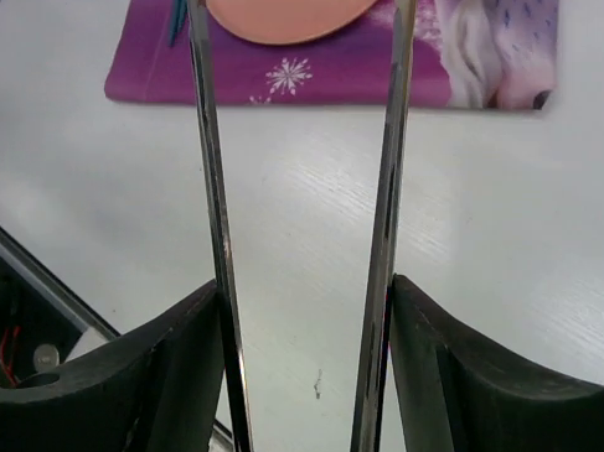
1. camera to point column 231, row 218 distance pls
Report lengths in centimetres. Answer in JSON.
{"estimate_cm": 43.5}
2. camera to point column 9, row 326 distance pls
Report lengths in centimetres. Answer in JSON.
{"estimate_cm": 47.9}
3. camera to point column 443, row 287 distance pls
Report lengths in centimetres. Answer in JSON.
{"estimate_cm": 36.5}
4. camera to point column 371, row 30 distance pls
Report lengths in centimetres. Answer in JSON.
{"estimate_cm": 41.6}
5. camera to point column 326, row 342 distance pls
Report lengths in centimetres. Answer in JSON.
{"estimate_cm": 38.7}
6. camera to point column 51, row 138 distance pls
Report lengths in centimetres. Answer in JSON.
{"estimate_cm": 52.0}
